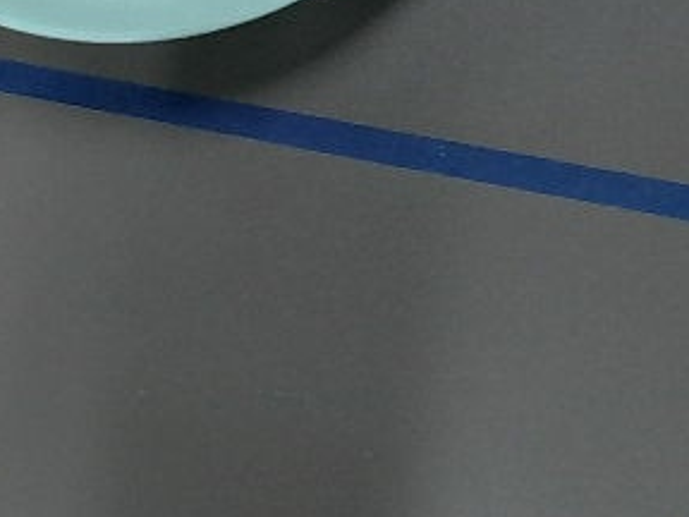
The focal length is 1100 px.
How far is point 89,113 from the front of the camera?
0.327m

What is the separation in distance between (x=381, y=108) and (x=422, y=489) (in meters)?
0.110

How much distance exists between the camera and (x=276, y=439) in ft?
1.077

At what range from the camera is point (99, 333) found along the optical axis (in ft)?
1.081

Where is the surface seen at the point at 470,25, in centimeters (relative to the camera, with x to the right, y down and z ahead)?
(3.7, -6.8, 31.9)

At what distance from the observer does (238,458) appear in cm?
32.9

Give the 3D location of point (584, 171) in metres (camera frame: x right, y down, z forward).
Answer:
(0.069, -0.025, 0.319)

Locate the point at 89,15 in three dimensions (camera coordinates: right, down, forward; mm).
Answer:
(-72, -68, 303)

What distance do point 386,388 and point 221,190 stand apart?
7.5cm

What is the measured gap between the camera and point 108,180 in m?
0.327

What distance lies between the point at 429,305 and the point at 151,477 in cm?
9.6

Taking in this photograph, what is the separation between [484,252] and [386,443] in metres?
0.062

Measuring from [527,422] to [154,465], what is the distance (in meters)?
0.109

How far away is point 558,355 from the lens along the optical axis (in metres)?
0.323

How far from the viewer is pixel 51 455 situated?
0.332m

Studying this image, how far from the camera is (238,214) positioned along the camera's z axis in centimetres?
32.6

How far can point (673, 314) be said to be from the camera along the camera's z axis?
0.320 m

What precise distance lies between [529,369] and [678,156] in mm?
74
